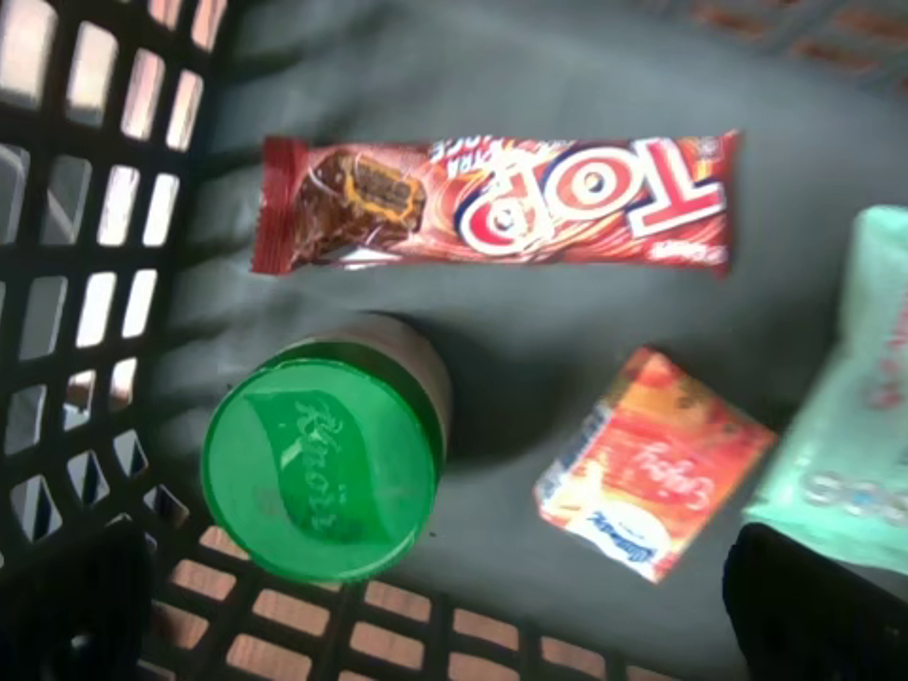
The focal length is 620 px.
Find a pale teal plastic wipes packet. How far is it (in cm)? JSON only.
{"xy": [886, 475], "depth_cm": 22.1}
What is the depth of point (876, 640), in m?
0.07
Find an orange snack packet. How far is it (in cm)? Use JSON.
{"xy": [663, 454], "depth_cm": 21.7}
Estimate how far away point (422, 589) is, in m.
0.25
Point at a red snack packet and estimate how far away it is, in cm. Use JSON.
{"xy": [473, 199], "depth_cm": 21.7}
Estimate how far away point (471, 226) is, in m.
0.22
